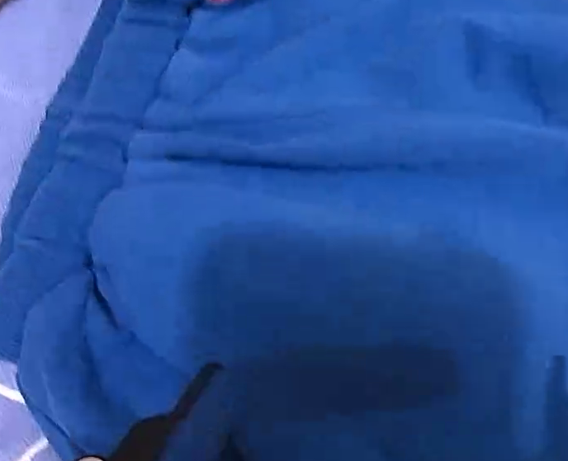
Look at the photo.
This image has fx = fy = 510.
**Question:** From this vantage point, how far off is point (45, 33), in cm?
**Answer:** Approximately 24.9 cm.

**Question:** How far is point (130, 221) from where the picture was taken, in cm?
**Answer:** Estimated at 16.7 cm.

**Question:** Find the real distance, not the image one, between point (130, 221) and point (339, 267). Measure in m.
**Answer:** I get 0.073 m.

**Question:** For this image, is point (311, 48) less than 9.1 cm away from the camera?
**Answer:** No

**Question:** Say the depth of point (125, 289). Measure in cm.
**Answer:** Point (125, 289) sits about 15.7 cm away.

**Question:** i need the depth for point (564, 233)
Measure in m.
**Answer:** Point (564, 233) sits about 0.156 m away.

